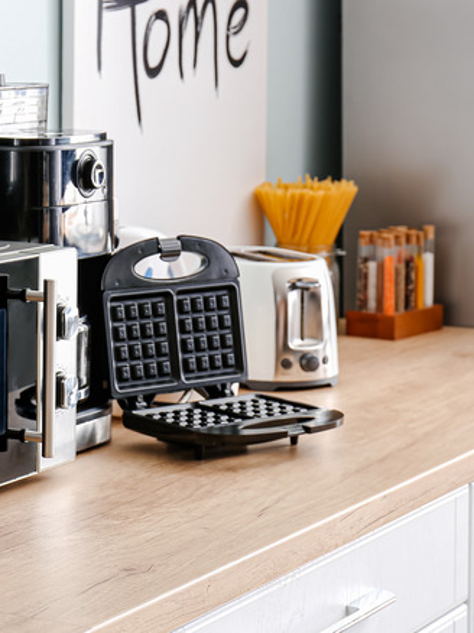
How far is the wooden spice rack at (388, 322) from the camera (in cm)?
396.0
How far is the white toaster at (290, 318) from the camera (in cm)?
353.7
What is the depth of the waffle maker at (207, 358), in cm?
319.6
